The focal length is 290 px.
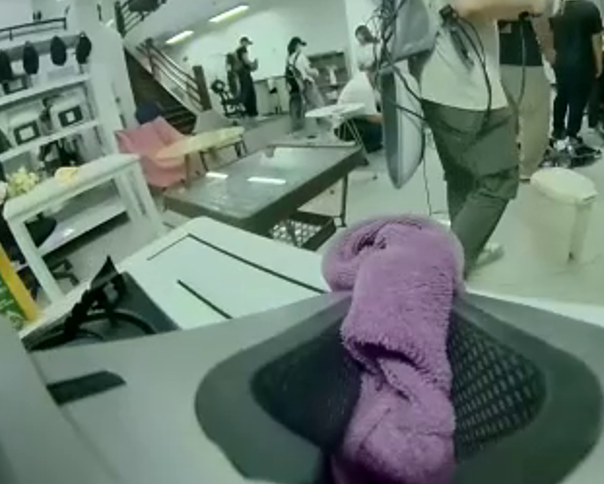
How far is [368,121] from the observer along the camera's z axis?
2467mm

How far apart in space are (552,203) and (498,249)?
43.1 cm

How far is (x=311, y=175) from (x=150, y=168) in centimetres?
280.3

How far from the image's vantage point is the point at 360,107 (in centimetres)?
217.9

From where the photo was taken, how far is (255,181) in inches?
45.06

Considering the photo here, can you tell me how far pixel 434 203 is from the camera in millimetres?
1911

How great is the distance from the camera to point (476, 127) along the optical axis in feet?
2.389

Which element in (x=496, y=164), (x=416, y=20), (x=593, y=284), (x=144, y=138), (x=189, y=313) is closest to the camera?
(x=189, y=313)

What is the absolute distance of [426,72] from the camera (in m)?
0.745

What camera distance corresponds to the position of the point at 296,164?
1.211 metres

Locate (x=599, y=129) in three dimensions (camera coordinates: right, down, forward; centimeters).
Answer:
(300.9, -96.4, 182.7)

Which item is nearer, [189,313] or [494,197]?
[189,313]

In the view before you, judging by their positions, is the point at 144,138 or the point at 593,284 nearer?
the point at 593,284

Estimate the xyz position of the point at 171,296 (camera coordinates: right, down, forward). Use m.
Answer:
(-0.173, 0.076, 0.416)

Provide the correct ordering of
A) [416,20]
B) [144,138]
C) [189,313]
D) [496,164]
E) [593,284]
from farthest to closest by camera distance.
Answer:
[144,138] > [593,284] > [496,164] > [416,20] > [189,313]

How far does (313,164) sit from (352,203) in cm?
114.4

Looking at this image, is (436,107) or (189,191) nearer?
(436,107)

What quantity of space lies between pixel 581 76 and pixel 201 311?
113.32 inches

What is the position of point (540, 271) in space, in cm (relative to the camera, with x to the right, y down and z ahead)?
(109.6, 21.9, 113.0)

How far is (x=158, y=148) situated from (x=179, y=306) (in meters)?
3.478

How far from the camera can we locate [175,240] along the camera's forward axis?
1.792ft

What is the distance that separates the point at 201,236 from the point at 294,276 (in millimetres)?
231

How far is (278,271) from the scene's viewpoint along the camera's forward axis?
396mm
